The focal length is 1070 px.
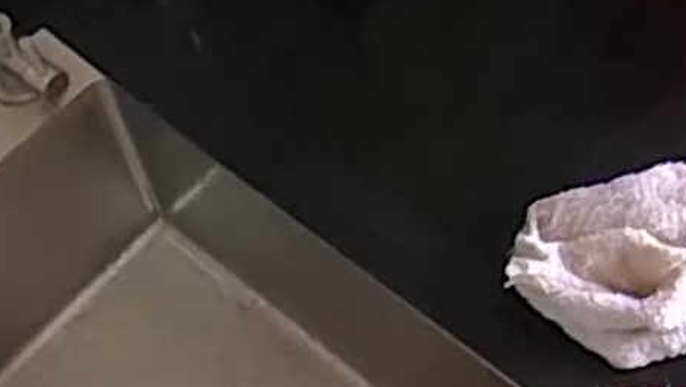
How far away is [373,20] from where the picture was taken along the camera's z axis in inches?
27.94

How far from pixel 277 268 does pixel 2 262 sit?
19.8 cm

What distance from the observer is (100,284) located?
0.804 meters

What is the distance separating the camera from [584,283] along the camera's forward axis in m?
0.568

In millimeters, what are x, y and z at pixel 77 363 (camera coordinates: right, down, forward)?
(-190, 121, 780)

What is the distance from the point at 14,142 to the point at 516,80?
1.237ft

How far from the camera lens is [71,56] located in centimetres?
69.1

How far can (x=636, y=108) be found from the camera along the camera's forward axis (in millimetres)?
780

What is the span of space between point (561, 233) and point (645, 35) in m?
0.247

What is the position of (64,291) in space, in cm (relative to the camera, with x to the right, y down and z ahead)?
(-20.4, 7.1, 79.0)

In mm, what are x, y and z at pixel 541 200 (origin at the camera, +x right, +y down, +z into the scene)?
(111, 4, 596)

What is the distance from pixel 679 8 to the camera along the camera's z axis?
29.26 inches

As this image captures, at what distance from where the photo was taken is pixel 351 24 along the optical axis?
0.715 m

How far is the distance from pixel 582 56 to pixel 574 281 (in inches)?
10.95

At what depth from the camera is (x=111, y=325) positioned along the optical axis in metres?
0.791

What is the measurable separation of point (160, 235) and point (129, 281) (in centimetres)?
4.2

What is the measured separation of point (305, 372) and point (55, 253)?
19.6cm

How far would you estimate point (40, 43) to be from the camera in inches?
27.39
